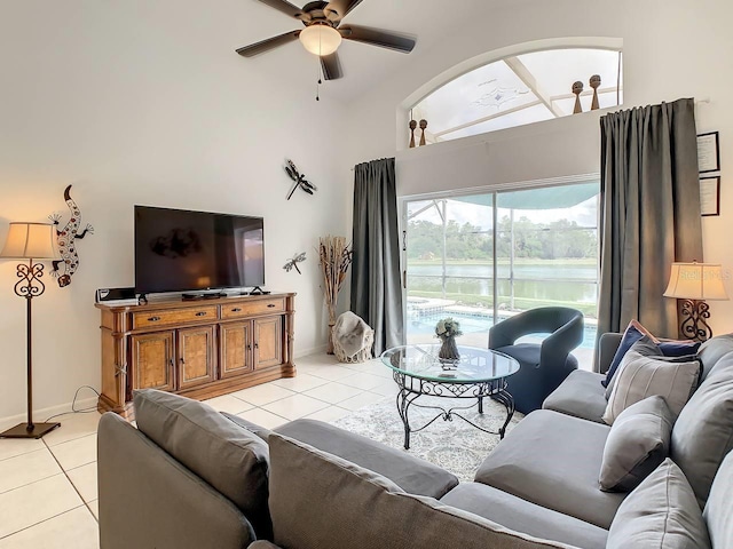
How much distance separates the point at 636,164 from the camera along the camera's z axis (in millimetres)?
3299

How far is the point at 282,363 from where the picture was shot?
4.36 meters

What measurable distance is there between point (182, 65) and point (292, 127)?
54.8 inches

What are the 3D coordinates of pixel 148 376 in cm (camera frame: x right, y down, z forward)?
(-180, 84, 332)

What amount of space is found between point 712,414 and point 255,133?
455cm

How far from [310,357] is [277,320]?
3.50 ft

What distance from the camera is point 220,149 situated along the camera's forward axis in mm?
4258

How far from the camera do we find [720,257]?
10.1ft

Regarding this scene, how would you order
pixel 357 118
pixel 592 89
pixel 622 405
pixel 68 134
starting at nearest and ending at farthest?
pixel 622 405 < pixel 68 134 < pixel 592 89 < pixel 357 118

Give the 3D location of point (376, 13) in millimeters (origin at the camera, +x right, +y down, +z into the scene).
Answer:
(98, -2623, 4035)

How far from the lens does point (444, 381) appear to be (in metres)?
2.49

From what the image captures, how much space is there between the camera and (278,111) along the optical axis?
4.80 m

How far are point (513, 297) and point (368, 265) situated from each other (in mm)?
1858

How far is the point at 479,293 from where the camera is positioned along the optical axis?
464 centimetres

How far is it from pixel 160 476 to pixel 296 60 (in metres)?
4.66

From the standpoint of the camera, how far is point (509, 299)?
4414 mm

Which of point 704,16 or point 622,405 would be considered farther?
point 704,16

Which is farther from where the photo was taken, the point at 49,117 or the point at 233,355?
the point at 233,355

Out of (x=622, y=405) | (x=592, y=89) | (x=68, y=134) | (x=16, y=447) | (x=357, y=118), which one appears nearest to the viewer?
(x=622, y=405)

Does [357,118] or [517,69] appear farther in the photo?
[357,118]

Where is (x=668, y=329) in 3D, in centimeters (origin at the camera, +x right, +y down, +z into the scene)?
(241, 44, 321)

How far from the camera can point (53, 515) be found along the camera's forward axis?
6.65 feet

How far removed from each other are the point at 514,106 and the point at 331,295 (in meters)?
3.11
